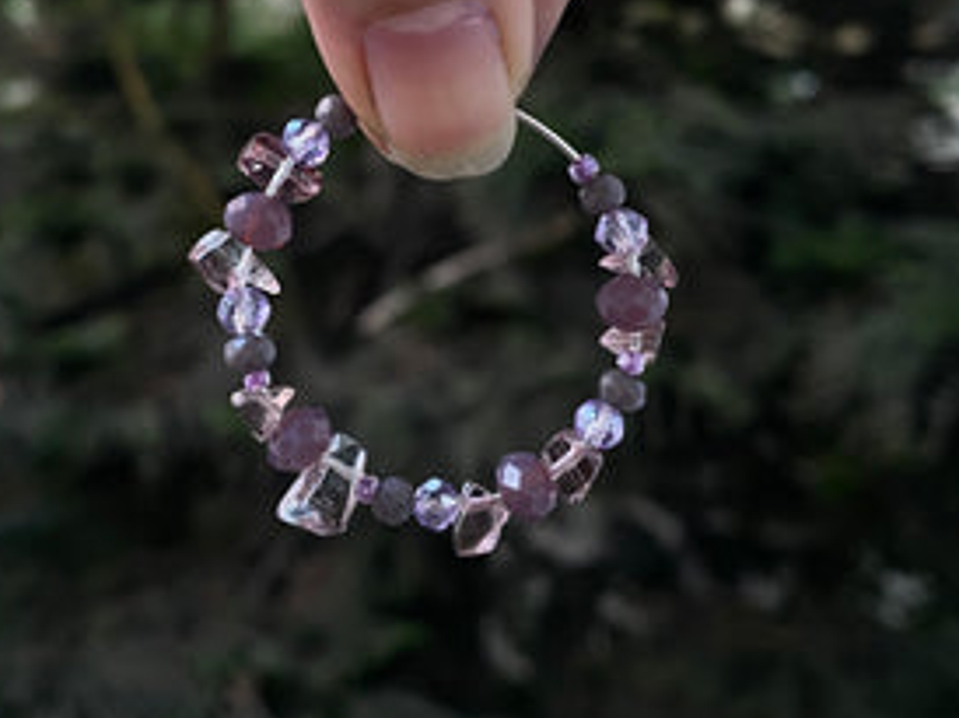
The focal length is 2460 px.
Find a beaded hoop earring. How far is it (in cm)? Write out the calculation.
Pixel: (341, 453)
Endpoints: (190, 260), (638, 408)
Size in the image = √((638 - 190)² + (408 - 260)²) = 472 px
True size ≈ 4.0 cm
Depth = focal length × true size / size in the image = 2460 × 4.0 / 472 = 20.8 cm
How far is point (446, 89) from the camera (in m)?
0.166
